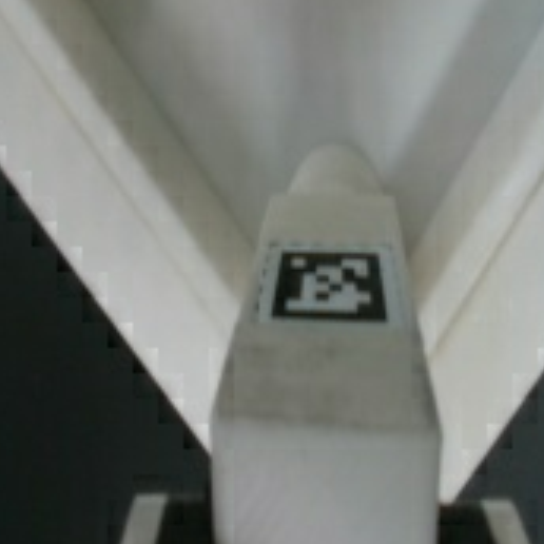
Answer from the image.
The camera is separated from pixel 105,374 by 17.9 centimetres.
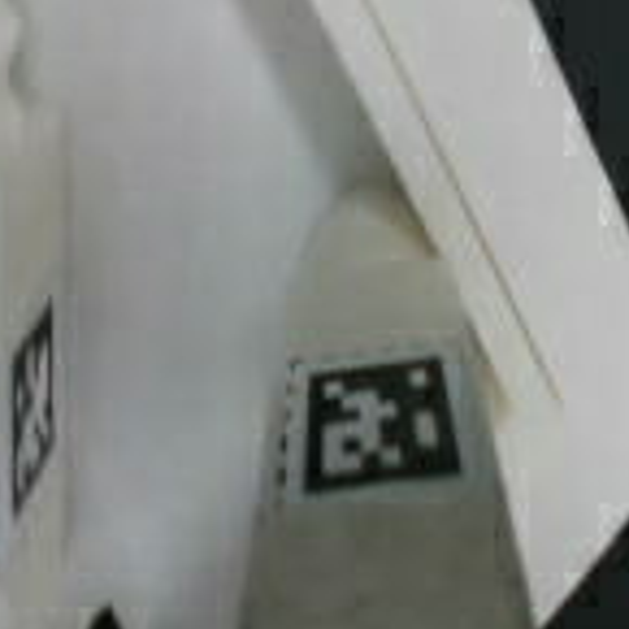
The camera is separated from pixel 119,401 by 16.1 centimetres.
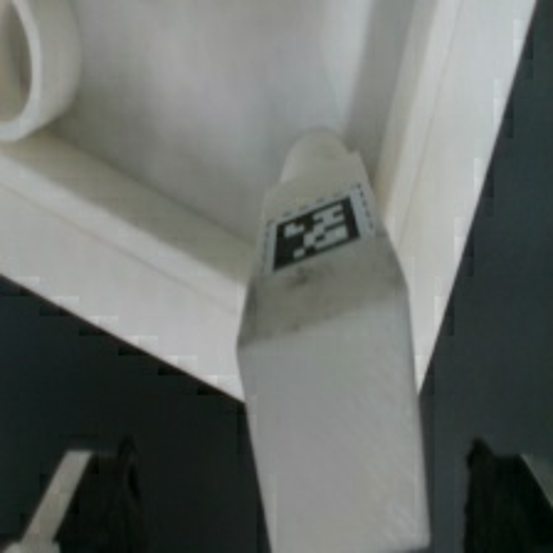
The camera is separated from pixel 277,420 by 7.3 centimetres.
